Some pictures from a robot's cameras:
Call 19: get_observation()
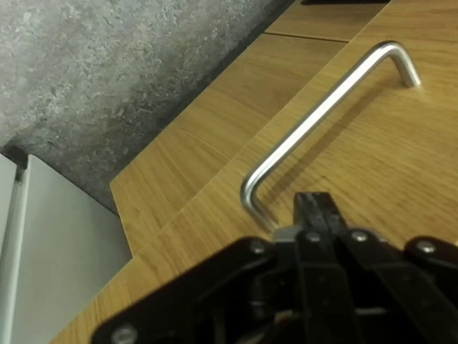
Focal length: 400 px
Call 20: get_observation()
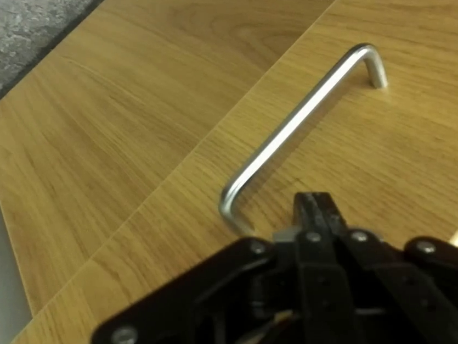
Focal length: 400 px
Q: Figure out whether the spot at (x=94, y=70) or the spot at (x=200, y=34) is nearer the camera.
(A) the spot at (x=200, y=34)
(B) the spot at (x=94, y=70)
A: A
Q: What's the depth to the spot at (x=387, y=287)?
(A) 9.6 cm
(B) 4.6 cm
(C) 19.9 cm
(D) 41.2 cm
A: A
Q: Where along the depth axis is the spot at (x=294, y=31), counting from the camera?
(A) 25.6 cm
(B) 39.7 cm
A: B
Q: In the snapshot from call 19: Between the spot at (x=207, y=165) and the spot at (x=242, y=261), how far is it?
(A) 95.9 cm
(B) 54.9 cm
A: B
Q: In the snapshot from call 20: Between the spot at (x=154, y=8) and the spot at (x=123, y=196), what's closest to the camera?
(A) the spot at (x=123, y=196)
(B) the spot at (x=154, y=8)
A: A
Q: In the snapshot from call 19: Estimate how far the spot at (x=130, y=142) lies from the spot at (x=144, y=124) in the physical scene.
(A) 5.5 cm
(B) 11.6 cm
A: A
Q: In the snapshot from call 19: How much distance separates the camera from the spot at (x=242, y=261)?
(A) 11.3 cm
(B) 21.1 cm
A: A
